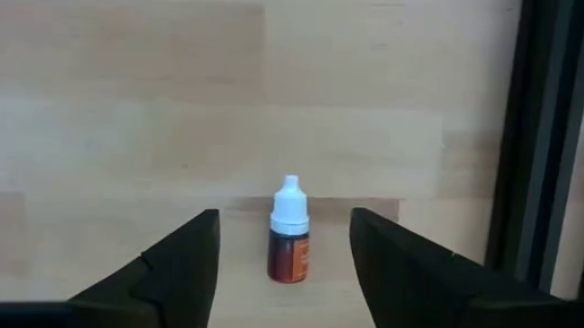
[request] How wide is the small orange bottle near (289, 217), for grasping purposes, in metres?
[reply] 0.017 metres
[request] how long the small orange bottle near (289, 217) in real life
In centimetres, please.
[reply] 4.9 centimetres
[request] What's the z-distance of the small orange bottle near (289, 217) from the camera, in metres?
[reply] 0.167 metres
